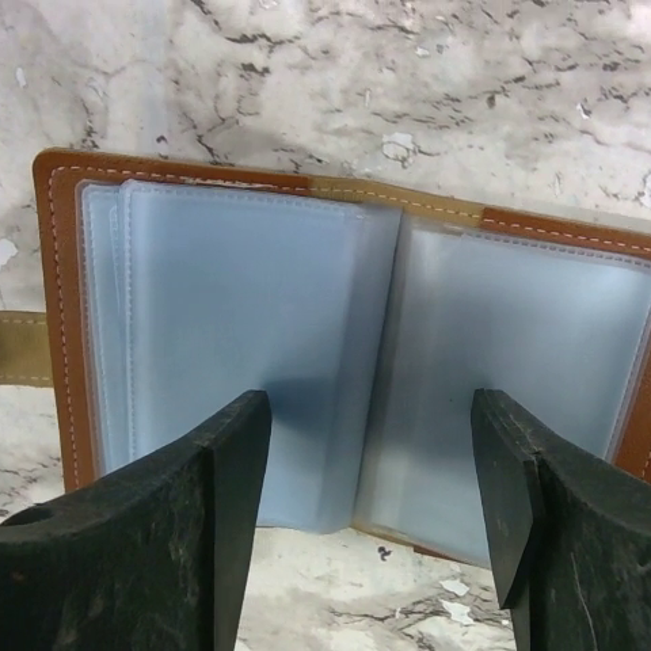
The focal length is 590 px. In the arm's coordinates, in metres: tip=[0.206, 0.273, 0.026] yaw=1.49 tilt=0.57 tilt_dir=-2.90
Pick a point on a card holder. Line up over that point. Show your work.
Card holder: at (362, 312)
Where the gripper would land: (372, 401)
Offset right in the image ≈ -0.001 m
Offset up in the image ≈ 0.025 m
Image right, in the arm's axes = (cos(yaw), sin(yaw)) = (cos(1.49), sin(1.49)) = (0.081, 0.997)
Image up, in the arm's axes = (-sin(yaw), cos(yaw)) = (-0.997, 0.081)
Move = offset right × image right + offset up × image up = -0.001 × (0.081, 0.997) + 0.025 × (-0.997, 0.081) = (-0.025, 0.001) m
Goal = tip + move = (0.206, 0.273) + (-0.025, 0.001) = (0.181, 0.274) m
Length of the move = √((-0.025)² + 0.001²) = 0.025 m
Already lined up (within 0.02 m)? 0.025 ≥ 0.02, so no
